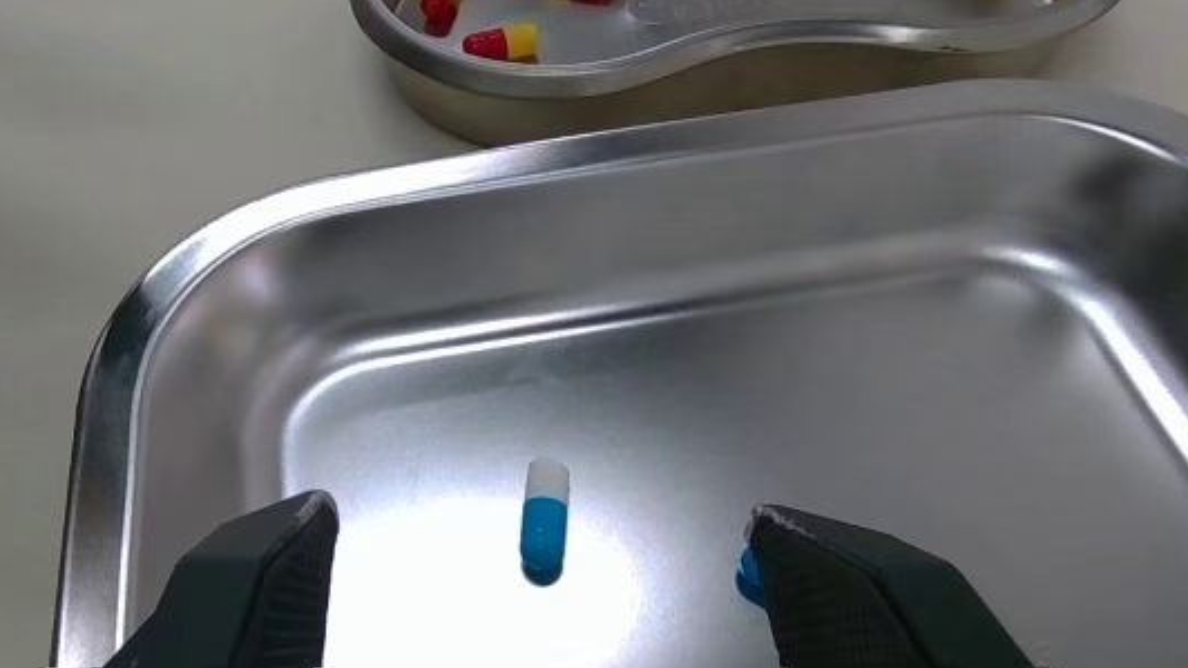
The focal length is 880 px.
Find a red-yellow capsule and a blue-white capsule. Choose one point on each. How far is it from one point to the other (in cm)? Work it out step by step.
Red-yellow capsule: pixel (514, 39), depth ≈ 22.1 cm
Blue-white capsule: pixel (550, 483), depth ≈ 15.5 cm
Difference across the image ≈ 11.2 cm
Depth difference = 22.1 − 15.5 = 6.6 cm
Total distance = √(difference across the image² + depth difference²) = √(11.2² + 6.6²) = 13.0 cm
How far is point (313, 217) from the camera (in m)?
0.157
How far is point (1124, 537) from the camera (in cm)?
14.8
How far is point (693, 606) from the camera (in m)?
0.145
